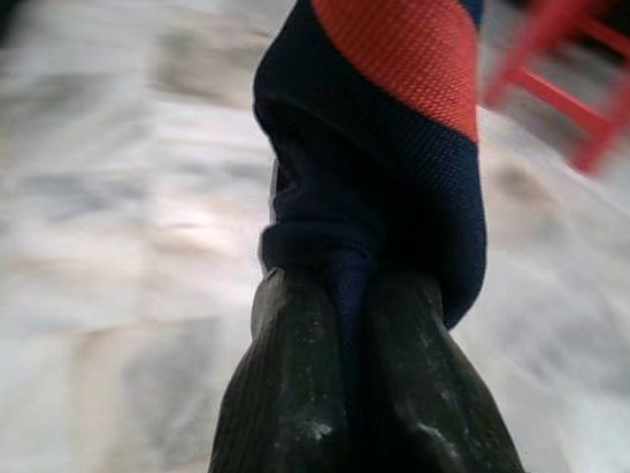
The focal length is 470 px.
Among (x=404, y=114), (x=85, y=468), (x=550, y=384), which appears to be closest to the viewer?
(x=404, y=114)

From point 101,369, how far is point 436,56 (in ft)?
2.84

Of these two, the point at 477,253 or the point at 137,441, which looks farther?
the point at 137,441

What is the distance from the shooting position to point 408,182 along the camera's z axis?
76 millimetres

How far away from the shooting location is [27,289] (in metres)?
0.84

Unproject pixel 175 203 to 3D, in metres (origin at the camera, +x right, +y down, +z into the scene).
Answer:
(-0.284, -0.067, 0.946)

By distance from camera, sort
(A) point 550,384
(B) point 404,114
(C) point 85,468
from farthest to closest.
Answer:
1. (A) point 550,384
2. (C) point 85,468
3. (B) point 404,114

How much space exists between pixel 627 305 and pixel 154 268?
94.7 centimetres

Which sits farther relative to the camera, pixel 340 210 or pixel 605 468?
pixel 605 468

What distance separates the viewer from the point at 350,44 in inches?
2.79

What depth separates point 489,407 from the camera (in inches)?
2.37

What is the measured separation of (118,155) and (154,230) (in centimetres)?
21.0

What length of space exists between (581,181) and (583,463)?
0.63 m

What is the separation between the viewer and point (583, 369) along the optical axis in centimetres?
87.0

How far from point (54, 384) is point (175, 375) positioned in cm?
20.6

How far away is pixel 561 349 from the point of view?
886 millimetres

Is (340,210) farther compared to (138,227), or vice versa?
(138,227)

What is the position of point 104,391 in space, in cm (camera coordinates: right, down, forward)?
(-36.2, 26.7, 78.3)

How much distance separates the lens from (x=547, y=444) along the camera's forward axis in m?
0.80

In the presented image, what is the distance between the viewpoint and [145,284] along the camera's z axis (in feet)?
2.82

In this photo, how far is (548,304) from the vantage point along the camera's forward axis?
933mm

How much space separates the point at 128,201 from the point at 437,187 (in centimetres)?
95.3

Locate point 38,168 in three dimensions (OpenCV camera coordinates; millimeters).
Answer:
(-577, -141, 963)
